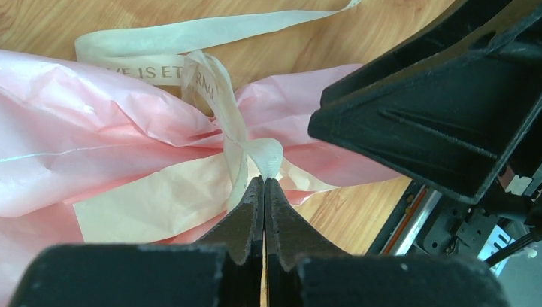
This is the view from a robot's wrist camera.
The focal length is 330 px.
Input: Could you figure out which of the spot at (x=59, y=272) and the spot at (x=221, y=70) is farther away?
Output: The spot at (x=221, y=70)
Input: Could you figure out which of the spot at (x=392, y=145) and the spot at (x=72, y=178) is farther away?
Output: The spot at (x=72, y=178)
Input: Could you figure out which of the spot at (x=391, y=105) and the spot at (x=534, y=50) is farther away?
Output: The spot at (x=391, y=105)
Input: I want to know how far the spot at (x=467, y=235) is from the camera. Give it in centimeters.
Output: 33.9 cm
